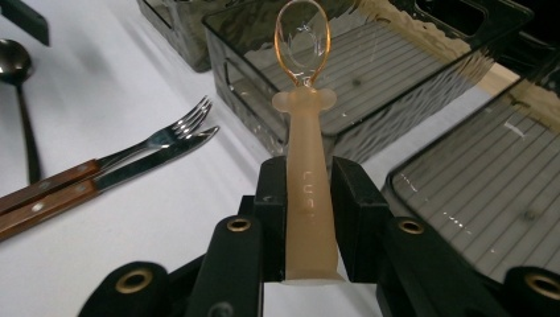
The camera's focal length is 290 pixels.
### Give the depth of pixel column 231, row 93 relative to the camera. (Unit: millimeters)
251mm, roughly.

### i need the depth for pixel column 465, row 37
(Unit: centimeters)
It's roughly 31.2cm from the lens.

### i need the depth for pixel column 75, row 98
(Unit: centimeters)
I'd say 27.8cm.

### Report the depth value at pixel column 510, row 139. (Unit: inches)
Roughly 10.6in from the viewpoint.

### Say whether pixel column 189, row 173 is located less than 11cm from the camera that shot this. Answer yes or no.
no

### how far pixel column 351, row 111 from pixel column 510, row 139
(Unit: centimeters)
approx 15.1cm

